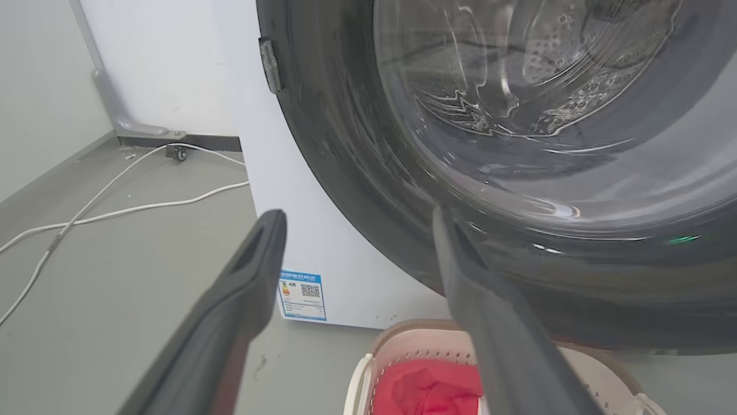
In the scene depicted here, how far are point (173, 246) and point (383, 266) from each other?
0.535 meters

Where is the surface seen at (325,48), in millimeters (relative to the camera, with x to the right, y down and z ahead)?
(-38, -138, 317)

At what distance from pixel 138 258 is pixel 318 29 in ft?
2.288

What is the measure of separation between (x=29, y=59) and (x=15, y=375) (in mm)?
705

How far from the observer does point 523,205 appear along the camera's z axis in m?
0.421

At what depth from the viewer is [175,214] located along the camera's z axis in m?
0.898

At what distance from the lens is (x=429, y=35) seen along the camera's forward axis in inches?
13.80

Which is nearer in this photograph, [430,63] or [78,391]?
[430,63]

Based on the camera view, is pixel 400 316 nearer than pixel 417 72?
No

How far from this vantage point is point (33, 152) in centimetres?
88.2

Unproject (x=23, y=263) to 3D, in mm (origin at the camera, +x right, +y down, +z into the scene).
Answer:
(-732, 119, 778)

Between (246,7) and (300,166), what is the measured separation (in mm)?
169

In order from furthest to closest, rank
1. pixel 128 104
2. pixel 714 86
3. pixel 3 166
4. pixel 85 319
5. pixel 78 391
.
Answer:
pixel 128 104 > pixel 3 166 > pixel 85 319 > pixel 78 391 > pixel 714 86

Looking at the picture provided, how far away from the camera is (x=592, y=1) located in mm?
322

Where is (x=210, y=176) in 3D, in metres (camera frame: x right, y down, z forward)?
(-0.436, -0.085, 1.027)

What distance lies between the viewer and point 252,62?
351mm

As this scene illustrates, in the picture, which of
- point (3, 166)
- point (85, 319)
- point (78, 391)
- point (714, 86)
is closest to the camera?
point (714, 86)

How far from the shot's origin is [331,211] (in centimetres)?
45.6

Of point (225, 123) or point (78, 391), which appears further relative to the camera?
point (225, 123)

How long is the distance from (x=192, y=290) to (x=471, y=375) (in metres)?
0.529

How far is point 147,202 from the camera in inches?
36.86

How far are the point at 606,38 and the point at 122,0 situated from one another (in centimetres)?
107.8

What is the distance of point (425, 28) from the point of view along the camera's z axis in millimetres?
345
